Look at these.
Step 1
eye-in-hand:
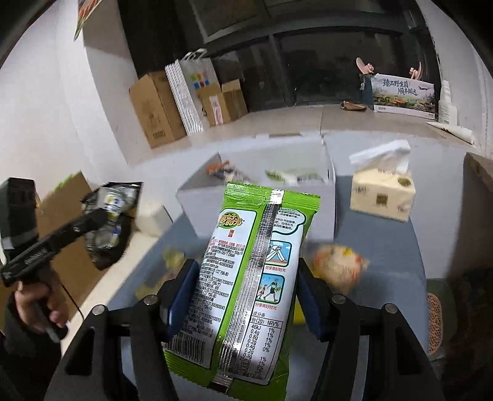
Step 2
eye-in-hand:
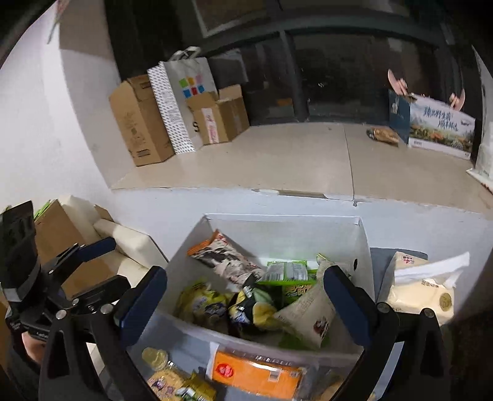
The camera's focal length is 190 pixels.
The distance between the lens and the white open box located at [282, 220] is 310 mm.
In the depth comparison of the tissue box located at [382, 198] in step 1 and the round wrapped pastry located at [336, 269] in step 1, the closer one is the round wrapped pastry.
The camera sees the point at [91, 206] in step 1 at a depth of 177 mm.
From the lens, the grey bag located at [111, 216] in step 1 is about 169 mm away.
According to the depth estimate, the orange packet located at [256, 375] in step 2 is 184 mm from the camera.
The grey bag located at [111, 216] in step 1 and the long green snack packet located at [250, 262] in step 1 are 162 mm apart.
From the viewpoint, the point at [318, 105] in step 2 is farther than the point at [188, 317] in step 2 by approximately 407 mm.
